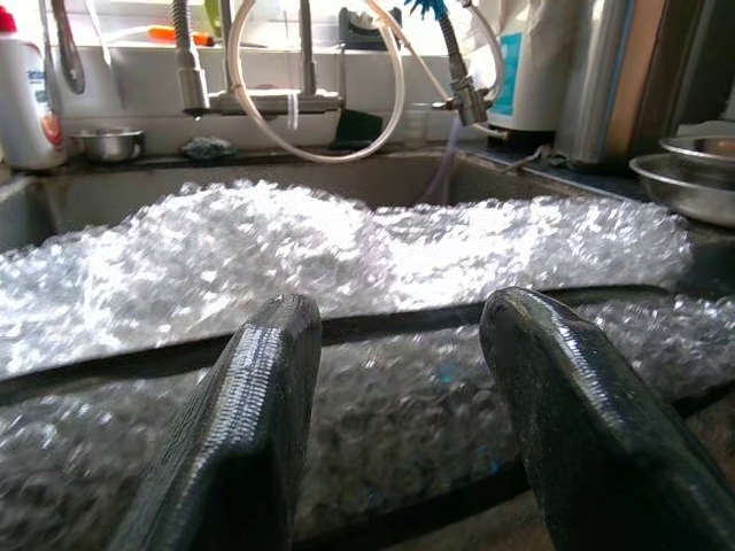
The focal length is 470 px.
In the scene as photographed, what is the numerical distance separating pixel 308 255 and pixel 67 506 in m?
0.101

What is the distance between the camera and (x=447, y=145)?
68.8 cm

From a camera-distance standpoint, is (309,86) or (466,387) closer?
(466,387)

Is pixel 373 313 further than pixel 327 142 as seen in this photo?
No

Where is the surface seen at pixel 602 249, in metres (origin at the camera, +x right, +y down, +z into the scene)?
(0.109, -0.013, 0.212)

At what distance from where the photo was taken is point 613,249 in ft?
0.702

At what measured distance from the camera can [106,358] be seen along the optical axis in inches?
5.22

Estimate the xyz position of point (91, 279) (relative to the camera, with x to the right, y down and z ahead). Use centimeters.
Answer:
(-9.6, 0.0, 15.6)

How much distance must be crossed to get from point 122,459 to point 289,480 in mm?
81

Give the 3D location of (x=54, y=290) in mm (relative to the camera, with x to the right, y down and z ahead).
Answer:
(-107, 4, 153)

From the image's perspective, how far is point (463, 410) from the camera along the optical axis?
6.14 inches

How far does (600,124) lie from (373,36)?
345 millimetres

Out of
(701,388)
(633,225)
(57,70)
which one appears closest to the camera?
(701,388)

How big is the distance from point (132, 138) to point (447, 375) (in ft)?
1.791

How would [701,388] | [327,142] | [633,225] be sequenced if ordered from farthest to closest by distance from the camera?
[327,142] → [633,225] → [701,388]

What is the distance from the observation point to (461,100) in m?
0.526

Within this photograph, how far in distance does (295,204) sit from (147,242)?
0.183 ft

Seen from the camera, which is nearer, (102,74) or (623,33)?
(623,33)

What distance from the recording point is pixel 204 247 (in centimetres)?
16.1

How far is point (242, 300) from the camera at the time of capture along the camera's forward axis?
0.149 m

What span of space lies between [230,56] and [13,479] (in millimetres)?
551

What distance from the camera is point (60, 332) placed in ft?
0.453

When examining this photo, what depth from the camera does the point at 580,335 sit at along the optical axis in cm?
7.3
